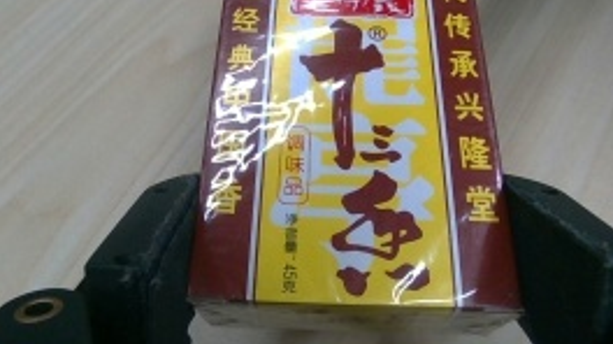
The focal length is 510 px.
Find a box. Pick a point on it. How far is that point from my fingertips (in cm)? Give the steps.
Where the fingertips would meet: pixel (347, 212), depth: about 11.4 cm
Box: pixel (354, 228), depth: about 7.9 cm
Forward = object depth - fingertip depth = 7.9 - 11.4 = -3.5 cm
Right of the fingertips: about -0.2 cm
Down from the fingertips: about 0.0 cm
Total distance = sqrt(forward^2 + right^2 + down^2) = sqrt((-3.5)^2 + (-0.2)^2 + 0.0^2) = 3.5 cm
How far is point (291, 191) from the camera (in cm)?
8.1
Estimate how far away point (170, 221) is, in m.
0.076
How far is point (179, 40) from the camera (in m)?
0.191
